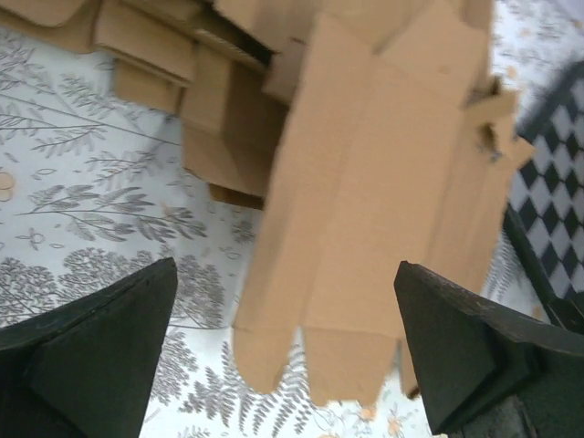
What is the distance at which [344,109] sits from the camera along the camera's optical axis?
9.02 inches

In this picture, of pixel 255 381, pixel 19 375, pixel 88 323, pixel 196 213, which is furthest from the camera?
pixel 196 213

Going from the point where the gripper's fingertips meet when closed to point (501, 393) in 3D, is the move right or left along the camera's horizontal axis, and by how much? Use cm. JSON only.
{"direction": "right", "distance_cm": 4.3}

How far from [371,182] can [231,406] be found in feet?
0.621

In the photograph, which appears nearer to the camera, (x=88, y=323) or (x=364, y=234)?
(x=88, y=323)

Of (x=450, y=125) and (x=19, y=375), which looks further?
(x=450, y=125)

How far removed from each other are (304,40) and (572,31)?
530 mm

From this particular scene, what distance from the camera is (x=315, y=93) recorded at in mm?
214

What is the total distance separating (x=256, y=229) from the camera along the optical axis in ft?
0.979

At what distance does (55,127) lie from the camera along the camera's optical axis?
0.233 metres

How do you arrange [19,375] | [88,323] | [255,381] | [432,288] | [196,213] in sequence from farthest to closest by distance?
[196,213] → [255,381] → [432,288] → [88,323] → [19,375]

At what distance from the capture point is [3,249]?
21.9cm

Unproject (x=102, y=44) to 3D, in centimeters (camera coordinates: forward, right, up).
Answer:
(20.3, -9.9, 9.1)

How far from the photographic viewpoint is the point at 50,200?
0.758ft

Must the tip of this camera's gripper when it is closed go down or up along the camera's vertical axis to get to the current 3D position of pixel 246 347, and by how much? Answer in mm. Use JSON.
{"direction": "down", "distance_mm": 48}

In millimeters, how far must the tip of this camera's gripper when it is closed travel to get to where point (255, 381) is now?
98

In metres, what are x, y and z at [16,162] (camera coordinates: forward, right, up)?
(0.223, -0.158, 0.032)

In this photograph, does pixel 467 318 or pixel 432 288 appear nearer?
pixel 467 318

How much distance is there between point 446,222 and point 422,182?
93mm

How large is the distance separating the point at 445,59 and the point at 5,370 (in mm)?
273

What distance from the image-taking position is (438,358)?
0.108 meters

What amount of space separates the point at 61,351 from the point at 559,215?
0.561 meters

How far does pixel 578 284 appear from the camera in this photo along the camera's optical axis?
0.507 metres

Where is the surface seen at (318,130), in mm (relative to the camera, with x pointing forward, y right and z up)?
(219, 14, 49)

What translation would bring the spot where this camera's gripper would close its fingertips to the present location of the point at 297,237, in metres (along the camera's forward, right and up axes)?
(0.071, 0.005, 0.010)

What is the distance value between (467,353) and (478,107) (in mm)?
278

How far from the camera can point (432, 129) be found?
0.885 ft
